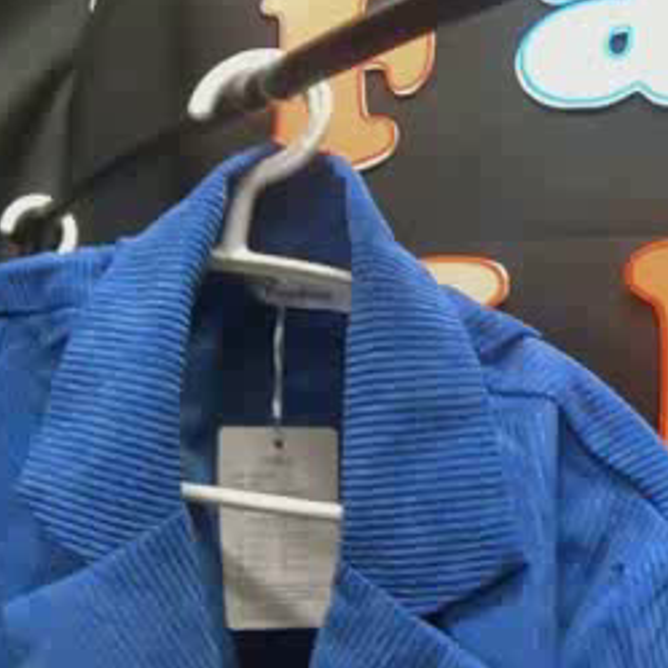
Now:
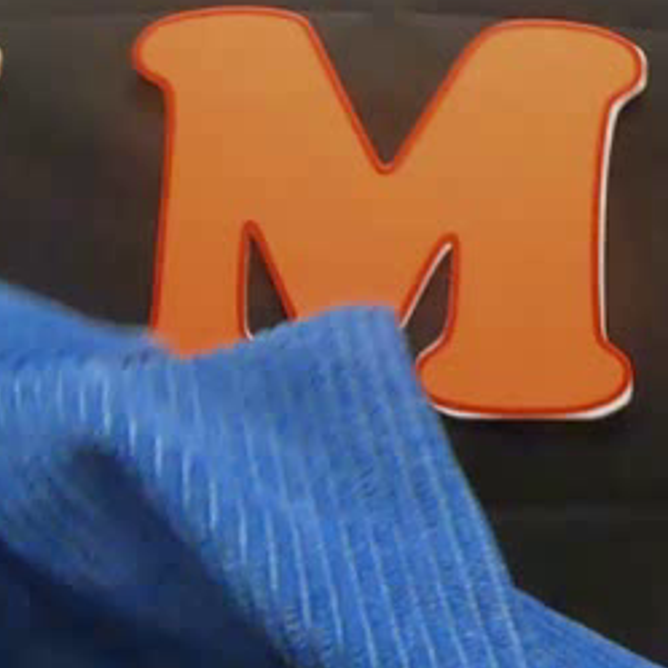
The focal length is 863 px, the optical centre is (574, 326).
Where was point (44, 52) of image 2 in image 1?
[542, 270]
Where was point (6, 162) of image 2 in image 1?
hidden
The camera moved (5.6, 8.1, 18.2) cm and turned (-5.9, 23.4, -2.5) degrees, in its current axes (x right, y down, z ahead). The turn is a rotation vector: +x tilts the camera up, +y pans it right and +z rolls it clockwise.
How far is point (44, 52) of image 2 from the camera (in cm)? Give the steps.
Match in image 1: (542, 270)
Lens distortion: too large to triangulate
Depth ≈ 51.5 cm
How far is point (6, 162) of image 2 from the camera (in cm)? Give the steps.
Match in image 1: hidden, so can't triangulate
Depth ≈ 51.1 cm
